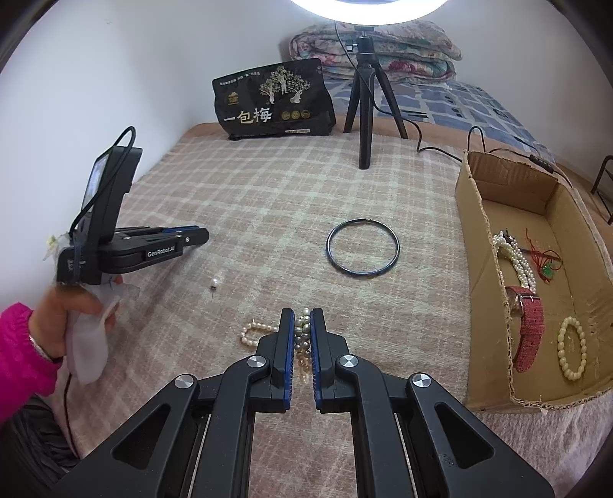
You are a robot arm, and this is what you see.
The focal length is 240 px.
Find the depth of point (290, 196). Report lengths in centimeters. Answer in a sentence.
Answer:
Looking through the camera, point (290, 196) is about 28.7 centimetres away.
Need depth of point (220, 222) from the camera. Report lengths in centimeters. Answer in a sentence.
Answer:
The distance from the camera to point (220, 222) is 27.8 centimetres.
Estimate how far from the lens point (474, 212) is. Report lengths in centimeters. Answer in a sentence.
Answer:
In this image, the depth of point (474, 212) is roughly 16.5 centimetres.
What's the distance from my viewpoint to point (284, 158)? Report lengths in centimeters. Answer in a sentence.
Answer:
The scene depth at point (284, 158) is 35.4 centimetres.
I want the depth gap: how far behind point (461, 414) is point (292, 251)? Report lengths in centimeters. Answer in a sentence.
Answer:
The depth of point (292, 251) exceeds that of point (461, 414) by 18.8 centimetres.
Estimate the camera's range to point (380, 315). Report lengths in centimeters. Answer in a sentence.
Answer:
From the viewpoint of this photo, point (380, 315) is 17.3 centimetres away.
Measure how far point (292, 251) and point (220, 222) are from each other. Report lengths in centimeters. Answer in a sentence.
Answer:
Measured in 3D, the distance from point (292, 251) to point (220, 222) is 10.9 centimetres.
